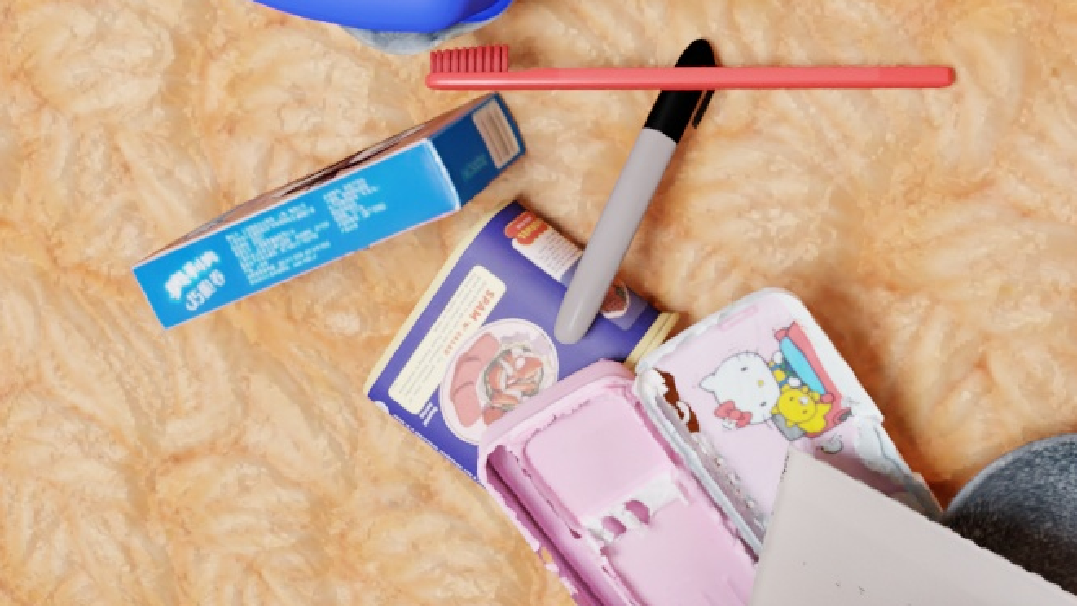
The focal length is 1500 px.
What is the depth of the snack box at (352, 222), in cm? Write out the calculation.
Opposite edges: (147, 299), (519, 130)
True span ≈ 17.5 cm
Span in the image = √((519 - 147)² + (299 - 130)²) = 409 px
Distance = focal length × true span / span in the image = 1500 × 17.5 / 409 = 64.2 cm
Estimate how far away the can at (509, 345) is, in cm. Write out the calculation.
Opposite edges: (581, 248), (428, 446)
True span ≈ 11.0 cm
Span in the image = √((581 - 428)² + (446 - 248)²) = 250 px
Distance = focal length × true span / span in the image = 1500 × 11.0 / 250 = 66.0 cm
